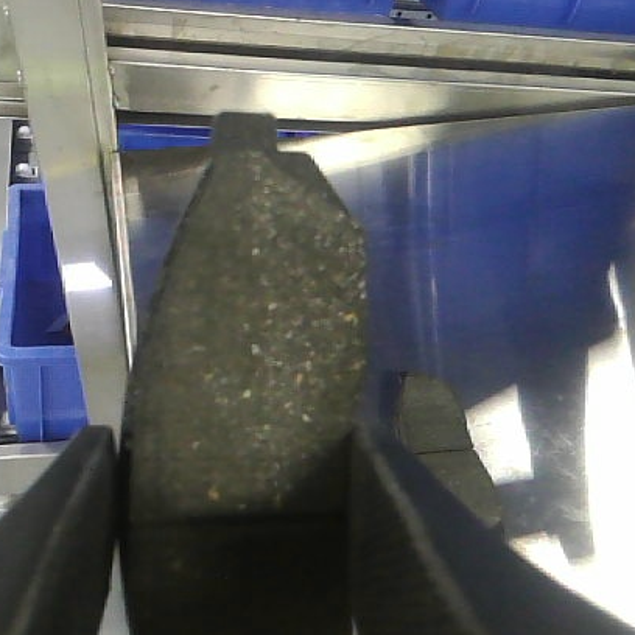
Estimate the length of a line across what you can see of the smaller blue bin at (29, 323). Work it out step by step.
Physical size ≈ 31.4 cm
Endpoints: (7, 210), (52, 440)
Apparent size = √((52 − 7)² + (440 − 210)²) = 234 px
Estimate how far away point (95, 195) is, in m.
0.623
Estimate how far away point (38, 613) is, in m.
0.070
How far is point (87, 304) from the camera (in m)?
0.692
